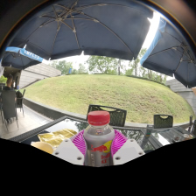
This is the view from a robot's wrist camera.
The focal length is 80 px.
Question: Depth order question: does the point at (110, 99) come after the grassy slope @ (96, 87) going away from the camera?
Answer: No.

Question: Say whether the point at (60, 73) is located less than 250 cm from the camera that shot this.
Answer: No.

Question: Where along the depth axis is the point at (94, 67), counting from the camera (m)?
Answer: 4.926 m.

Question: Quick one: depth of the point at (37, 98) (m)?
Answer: 3.228 m.

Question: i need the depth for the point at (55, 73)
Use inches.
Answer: 214.7 in.

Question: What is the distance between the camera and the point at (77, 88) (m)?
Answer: 4.076 m.

